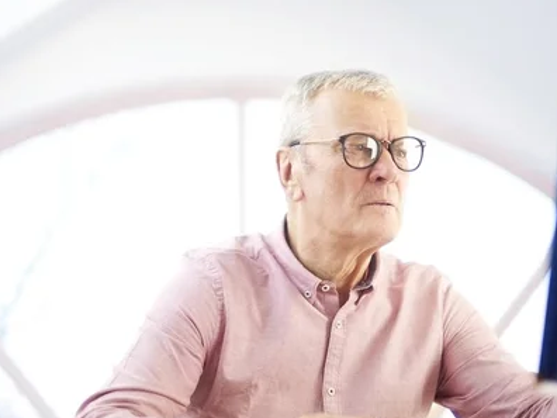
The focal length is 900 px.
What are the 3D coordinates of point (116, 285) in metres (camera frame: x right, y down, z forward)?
(-0.76, 0.35, 4.16)

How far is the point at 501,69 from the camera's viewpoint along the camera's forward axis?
3880mm

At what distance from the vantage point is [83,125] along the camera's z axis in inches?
163

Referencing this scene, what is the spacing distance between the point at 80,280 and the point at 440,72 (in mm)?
1905

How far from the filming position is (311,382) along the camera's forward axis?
165 cm

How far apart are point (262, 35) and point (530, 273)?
1652 millimetres

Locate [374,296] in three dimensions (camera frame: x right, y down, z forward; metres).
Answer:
(0.19, 0.17, 1.78)

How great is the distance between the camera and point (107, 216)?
4.22 meters

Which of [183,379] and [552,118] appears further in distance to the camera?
[552,118]

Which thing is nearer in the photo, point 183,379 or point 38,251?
point 183,379

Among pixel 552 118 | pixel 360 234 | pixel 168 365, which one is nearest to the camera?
pixel 168 365

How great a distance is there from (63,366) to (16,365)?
0.71 ft

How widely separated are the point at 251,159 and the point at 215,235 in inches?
15.7

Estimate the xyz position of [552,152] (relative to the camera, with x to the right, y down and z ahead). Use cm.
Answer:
(120, -25, 401)

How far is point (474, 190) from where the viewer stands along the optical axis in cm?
424

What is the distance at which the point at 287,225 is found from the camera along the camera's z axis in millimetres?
1929

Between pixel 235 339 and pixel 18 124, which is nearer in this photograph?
pixel 235 339

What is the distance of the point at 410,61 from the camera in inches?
159

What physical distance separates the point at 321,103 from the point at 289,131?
134 millimetres

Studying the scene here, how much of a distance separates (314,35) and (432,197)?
932 mm

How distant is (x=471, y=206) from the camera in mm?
4259

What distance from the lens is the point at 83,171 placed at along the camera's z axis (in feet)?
14.0

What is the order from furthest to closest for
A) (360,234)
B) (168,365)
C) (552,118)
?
1. (552,118)
2. (360,234)
3. (168,365)
